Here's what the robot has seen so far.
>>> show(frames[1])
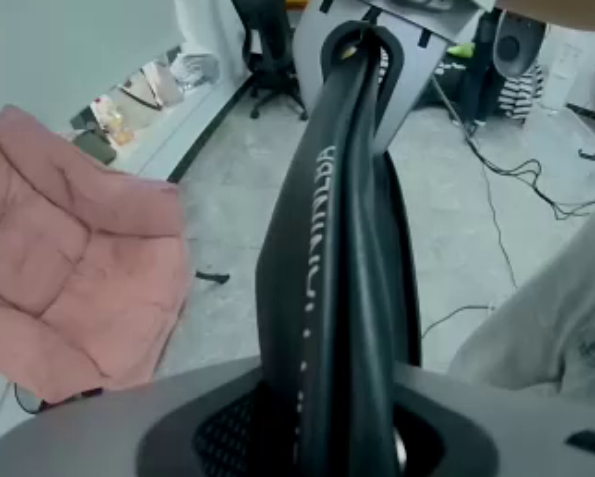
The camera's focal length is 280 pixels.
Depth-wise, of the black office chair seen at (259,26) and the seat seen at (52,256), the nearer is the seat.
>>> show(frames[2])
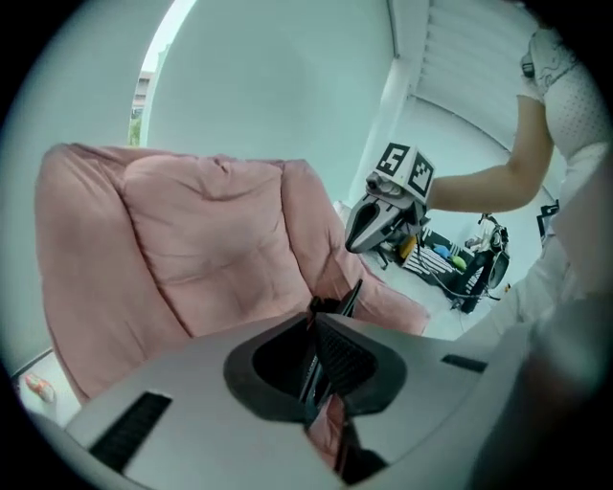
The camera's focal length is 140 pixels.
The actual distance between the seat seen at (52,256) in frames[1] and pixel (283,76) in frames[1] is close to 1.89 metres.
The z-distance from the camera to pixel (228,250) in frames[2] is 0.28 metres.
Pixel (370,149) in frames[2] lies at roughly 1.44 metres from the camera.
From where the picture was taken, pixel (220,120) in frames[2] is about 0.29 metres away.
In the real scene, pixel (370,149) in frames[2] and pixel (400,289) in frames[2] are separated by 1.76 metres, point to point.
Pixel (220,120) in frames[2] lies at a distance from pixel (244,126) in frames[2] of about 0.08 metres.
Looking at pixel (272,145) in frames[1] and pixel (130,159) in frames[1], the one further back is pixel (272,145) in frames[1].
